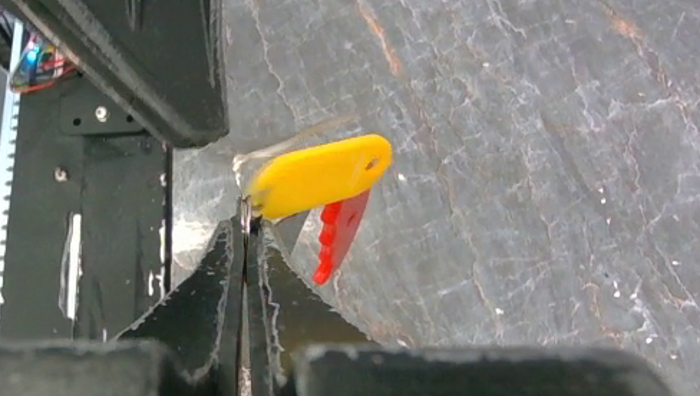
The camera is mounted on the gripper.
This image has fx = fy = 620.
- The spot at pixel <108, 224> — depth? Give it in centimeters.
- 41.3 cm
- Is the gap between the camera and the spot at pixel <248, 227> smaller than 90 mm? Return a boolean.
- False
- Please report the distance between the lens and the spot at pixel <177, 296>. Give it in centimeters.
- 9.5 cm
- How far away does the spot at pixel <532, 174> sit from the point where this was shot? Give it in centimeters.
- 44.1 cm
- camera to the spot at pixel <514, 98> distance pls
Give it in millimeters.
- 457 mm
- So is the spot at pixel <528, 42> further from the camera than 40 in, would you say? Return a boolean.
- False
